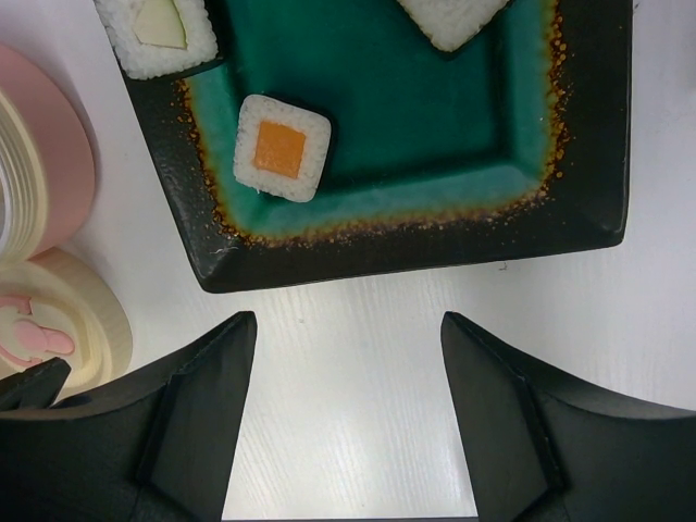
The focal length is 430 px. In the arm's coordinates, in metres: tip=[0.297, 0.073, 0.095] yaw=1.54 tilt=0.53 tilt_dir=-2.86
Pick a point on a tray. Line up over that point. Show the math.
Tray: at (482, 152)
Spot straight below the gripper: (371, 261)
Error right in the picture ≈ 0.048 m
Error up in the picture ≈ 0.051 m
Picture right, in the arm's axes = (cos(yaw), sin(yaw)) = (cos(1.54), sin(1.54)) = (0.031, 1.000)
Picture up, in the arm's axes = (-sin(yaw), cos(yaw)) = (-1.000, 0.031)
Move = error right · picture right + error up · picture up = 0.048 · (0.031, 1.000) + 0.051 · (-1.000, 0.031) = (-0.050, 0.050) m
New position = tip + move = (0.297, 0.073) + (-0.050, 0.050) = (0.247, 0.123) m
Length of the move = √((-0.050)² + 0.050²) = 0.071 m
Lined up already (within 0.02 m)? 0.071 ≥ 0.02, so no
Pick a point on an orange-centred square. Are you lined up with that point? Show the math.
Orange-centred square: at (278, 141)
Spot straight below the gripper: (371, 261)
Error right in the picture ≈ -0.039 m
Error up in the picture ≈ 0.056 m
Picture right, in the arm's axes = (cos(yaw), sin(yaw)) = (cos(1.54), sin(1.54)) = (0.031, 1.000)
Picture up, in the arm's axes = (-sin(yaw), cos(yaw)) = (-1.000, 0.031)
Move = error right · picture right + error up · picture up = -0.039 · (0.031, 1.000) + 0.056 · (-1.000, 0.031) = (-0.057, -0.037) m
New position = tip + move = (0.297, 0.073) + (-0.057, -0.037) = (0.240, 0.036) m
Length of the move = √((-0.057)² + (-0.037)²) = 0.068 m
Lined up (within 0.02 m)? 0.068 ≥ 0.02, so no
